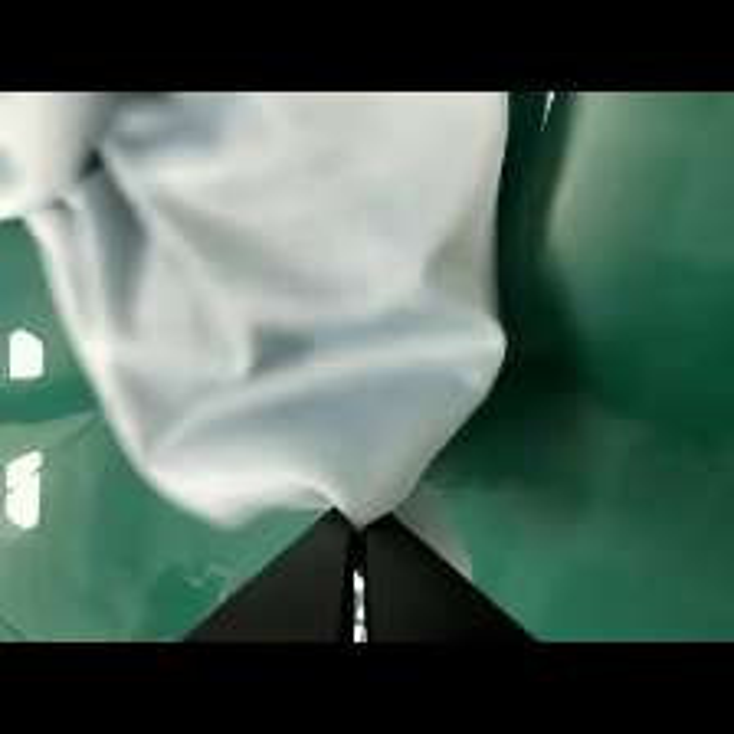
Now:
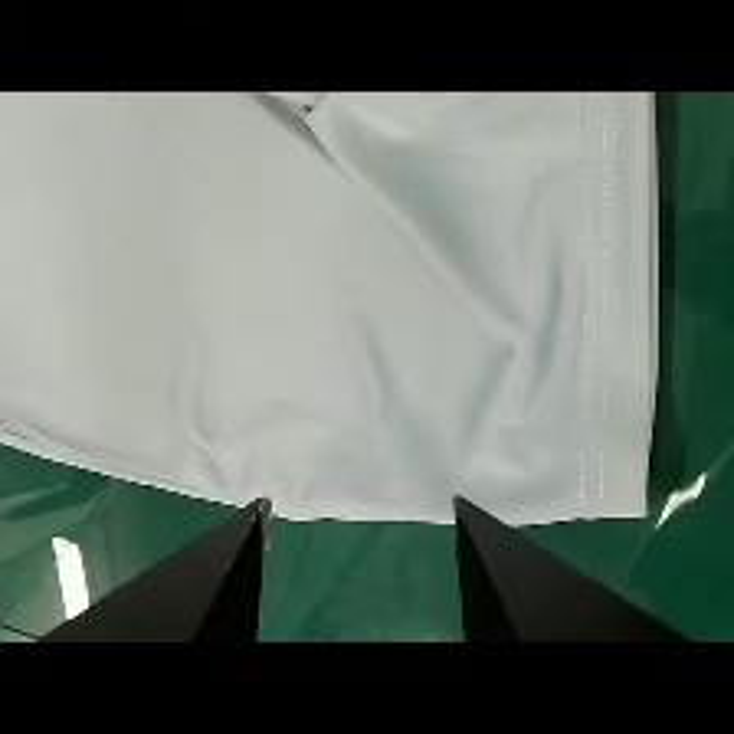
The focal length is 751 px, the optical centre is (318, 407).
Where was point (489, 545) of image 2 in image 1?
on the gripper
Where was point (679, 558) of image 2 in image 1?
out of view
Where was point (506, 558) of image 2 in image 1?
on the gripper
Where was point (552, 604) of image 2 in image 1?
on the gripper
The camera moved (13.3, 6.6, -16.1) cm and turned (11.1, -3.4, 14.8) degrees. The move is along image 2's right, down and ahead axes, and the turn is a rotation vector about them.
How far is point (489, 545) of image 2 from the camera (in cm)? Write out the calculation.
Same point in image 1: it moves with the camera, so can't triangulate
Depth by eye ≈ 13.7 cm
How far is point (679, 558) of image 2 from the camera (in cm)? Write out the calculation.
Same point in image 1: out of view, so can't triangulate
Depth by eye ≈ 29.0 cm
